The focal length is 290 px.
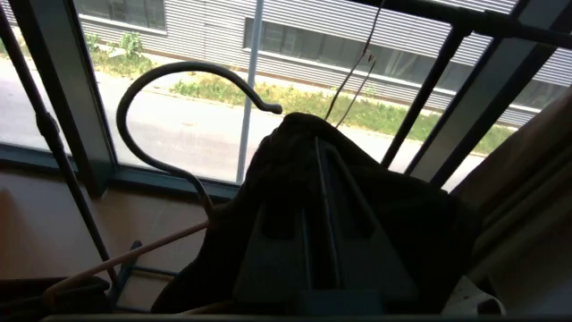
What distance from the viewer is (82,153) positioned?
73.3 centimetres

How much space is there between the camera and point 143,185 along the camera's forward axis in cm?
86.7

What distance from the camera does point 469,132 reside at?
611mm

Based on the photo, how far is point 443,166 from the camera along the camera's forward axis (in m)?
0.672

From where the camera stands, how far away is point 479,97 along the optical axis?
23.37 inches

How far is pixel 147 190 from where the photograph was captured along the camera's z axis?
880mm

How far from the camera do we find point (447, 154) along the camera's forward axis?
65.9cm
